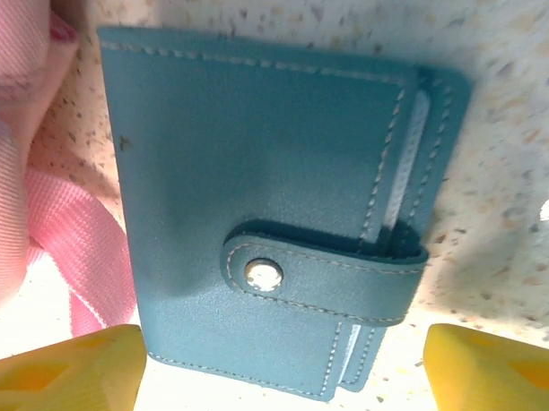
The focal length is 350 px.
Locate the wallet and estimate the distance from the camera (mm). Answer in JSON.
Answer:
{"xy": [259, 172], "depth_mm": 79}

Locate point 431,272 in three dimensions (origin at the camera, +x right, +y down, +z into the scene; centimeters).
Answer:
(4.3, 1.9, 9.6)

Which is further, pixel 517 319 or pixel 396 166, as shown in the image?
pixel 517 319

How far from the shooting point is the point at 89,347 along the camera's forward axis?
0.077 m

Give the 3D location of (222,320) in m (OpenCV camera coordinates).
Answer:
(-0.015, 0.034, 0.103)

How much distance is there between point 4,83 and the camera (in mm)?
78

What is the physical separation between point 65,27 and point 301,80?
0.068 metres

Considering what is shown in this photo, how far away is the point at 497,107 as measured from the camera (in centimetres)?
7.4

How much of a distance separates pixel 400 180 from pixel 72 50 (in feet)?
0.301

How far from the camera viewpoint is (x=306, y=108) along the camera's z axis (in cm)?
7.1

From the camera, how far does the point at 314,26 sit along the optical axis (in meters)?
0.078

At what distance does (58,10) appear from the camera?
0.096 m

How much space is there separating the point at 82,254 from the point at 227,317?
0.173ft

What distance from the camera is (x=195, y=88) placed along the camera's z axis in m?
0.074

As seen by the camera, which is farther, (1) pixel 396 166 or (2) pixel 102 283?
(2) pixel 102 283

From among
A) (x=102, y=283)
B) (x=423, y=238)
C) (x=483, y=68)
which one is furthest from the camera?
(x=102, y=283)

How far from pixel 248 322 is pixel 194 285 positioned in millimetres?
19

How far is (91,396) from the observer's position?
70mm
